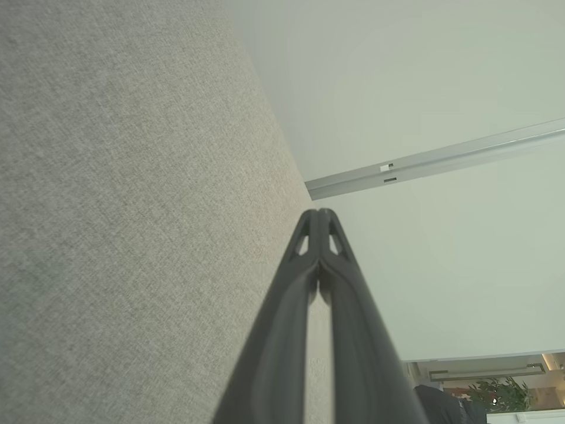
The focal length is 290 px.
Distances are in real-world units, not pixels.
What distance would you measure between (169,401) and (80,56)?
202 millimetres

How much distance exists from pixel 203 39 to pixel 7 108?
0.198m

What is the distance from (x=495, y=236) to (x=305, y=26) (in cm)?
78.4

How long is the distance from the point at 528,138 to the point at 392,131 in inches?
12.98

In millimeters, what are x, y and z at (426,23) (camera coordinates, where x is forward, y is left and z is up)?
(537, -293, 386)

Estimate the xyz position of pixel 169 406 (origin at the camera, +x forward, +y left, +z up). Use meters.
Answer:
(0.174, 0.065, -0.113)

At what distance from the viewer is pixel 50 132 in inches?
5.58

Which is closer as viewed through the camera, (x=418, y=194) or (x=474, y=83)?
(x=474, y=83)

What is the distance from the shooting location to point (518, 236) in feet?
2.569

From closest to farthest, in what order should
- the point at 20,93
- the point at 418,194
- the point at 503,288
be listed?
1. the point at 20,93
2. the point at 418,194
3. the point at 503,288

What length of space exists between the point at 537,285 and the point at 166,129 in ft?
3.847

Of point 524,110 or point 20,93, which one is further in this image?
point 524,110

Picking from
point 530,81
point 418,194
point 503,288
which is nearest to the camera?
point 530,81

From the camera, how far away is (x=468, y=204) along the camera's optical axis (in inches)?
29.88

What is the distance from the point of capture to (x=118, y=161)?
170 millimetres

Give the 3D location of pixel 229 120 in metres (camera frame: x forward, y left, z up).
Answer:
(0.285, 0.051, 0.091)

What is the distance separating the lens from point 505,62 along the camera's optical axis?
1.778ft

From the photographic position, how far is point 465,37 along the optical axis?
1.755ft

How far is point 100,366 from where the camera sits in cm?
14.5

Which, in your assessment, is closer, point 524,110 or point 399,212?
point 524,110

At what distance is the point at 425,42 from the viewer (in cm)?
55.7

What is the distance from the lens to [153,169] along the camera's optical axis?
0.191m

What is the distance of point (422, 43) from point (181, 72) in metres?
0.553
